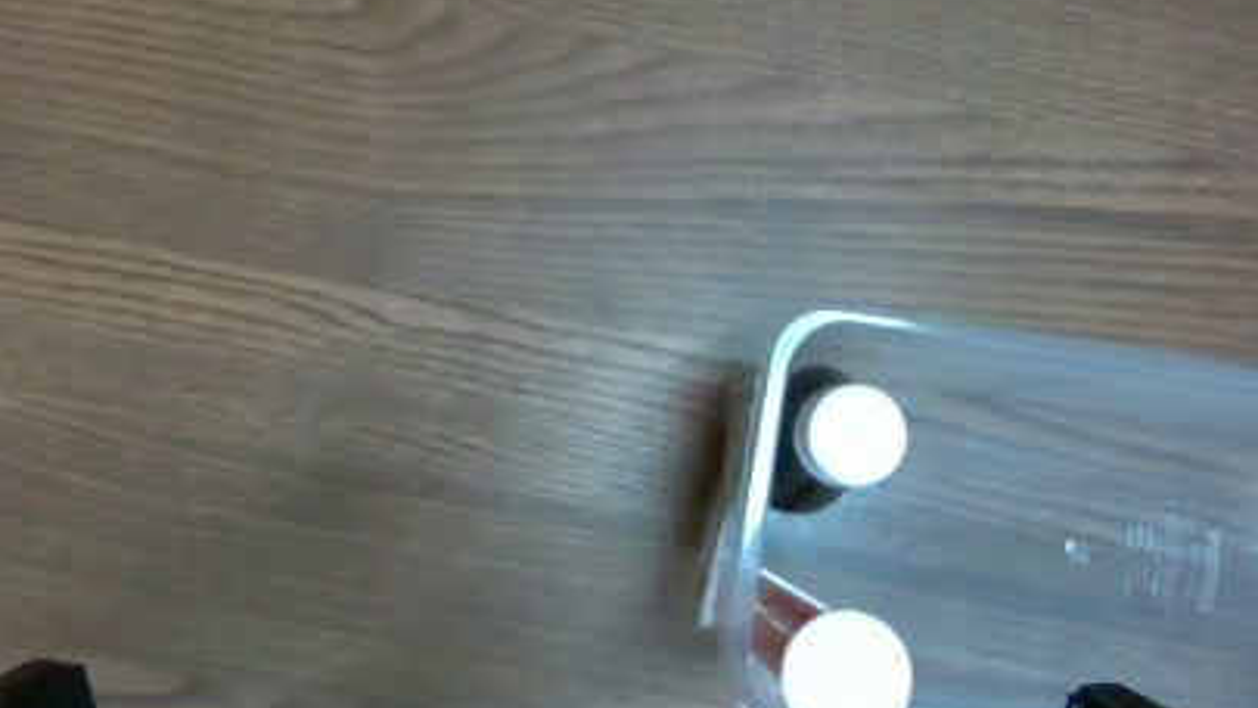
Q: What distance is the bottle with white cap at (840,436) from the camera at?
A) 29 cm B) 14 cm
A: A
